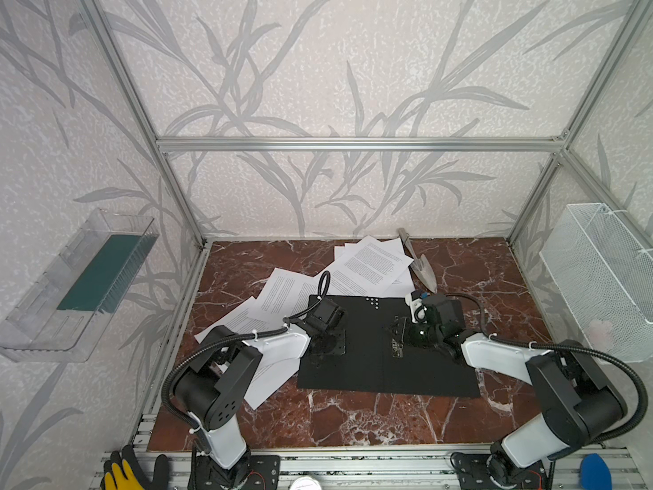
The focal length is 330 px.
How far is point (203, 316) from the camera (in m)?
1.031
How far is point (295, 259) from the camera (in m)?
1.181
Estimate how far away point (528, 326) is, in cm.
101.0
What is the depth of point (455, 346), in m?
0.688
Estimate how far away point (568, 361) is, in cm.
52.0
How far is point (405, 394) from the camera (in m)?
0.873
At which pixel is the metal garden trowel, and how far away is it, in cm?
(420, 263), 116.1 cm
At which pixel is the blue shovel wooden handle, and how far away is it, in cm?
(595, 472), 76.6 cm
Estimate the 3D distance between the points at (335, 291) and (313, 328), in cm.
36.2
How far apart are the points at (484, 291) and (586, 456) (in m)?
0.497
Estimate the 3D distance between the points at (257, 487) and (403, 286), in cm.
68.9
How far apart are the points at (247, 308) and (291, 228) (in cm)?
35.9
